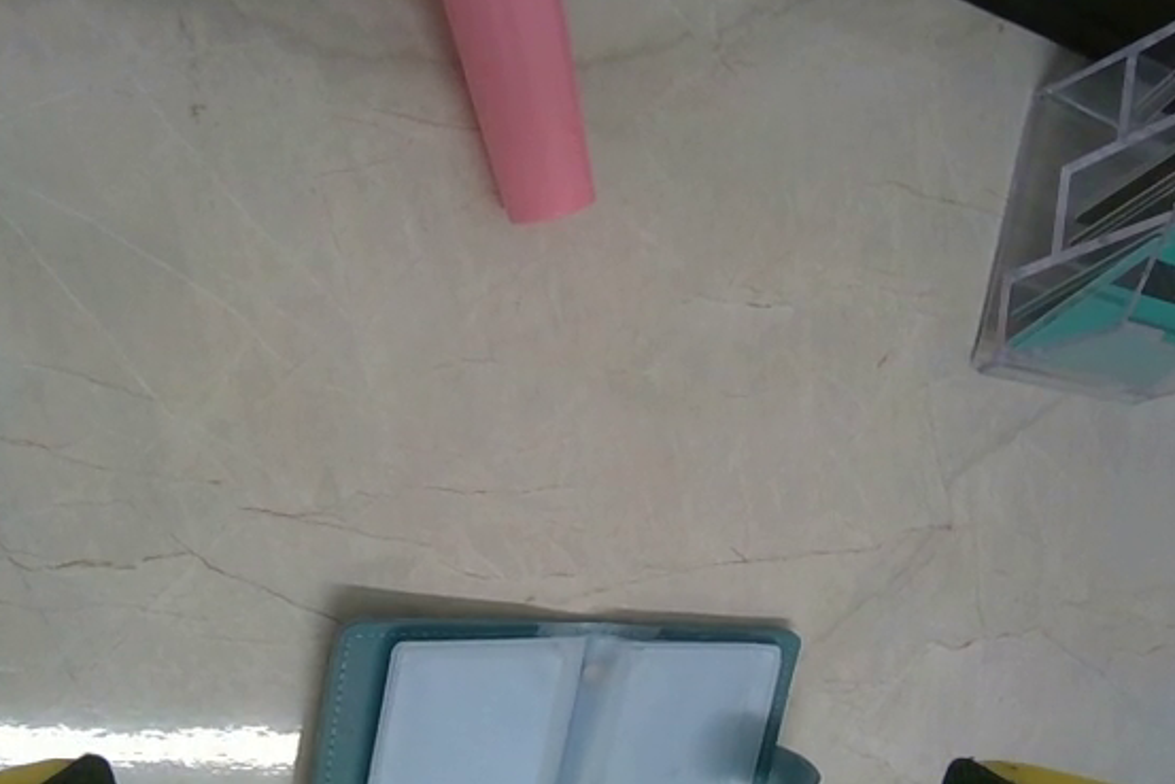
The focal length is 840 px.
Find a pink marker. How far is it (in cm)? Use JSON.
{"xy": [506, 20], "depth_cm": 17.5}
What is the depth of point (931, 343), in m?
0.28
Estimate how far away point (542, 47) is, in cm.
17.9
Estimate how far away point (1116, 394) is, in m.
0.32
